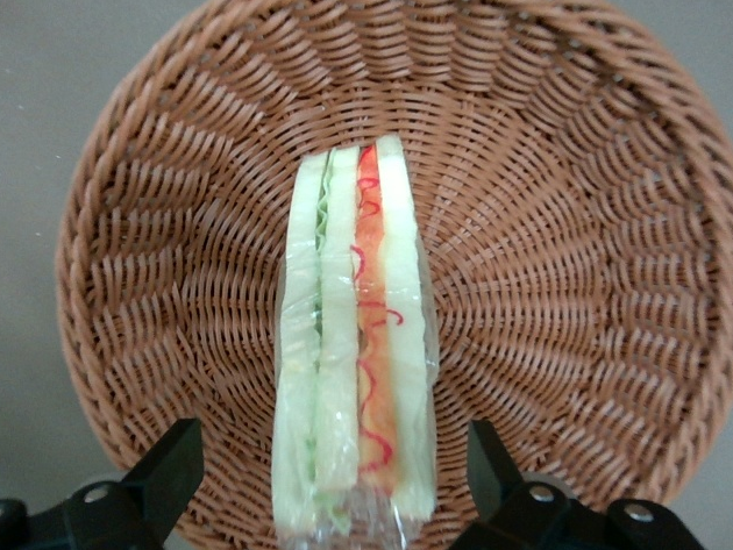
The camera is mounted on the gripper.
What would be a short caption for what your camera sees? Wrapped sandwich in a wicker basket
The sandwich at pixel column 355, row 348 is how far from the camera, in mm? Digits only. 143
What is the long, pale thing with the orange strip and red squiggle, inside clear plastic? It looks like a sandwich wrapped in clear plastic, with a filling topped by a squiggle of red sauce.
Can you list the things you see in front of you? wicker basket, wrapped sandwich, black gripper fingers, grey surface
Tell me the distance from the camera to pixel column 317, row 179. Report lengths in mm. Digits only. 184
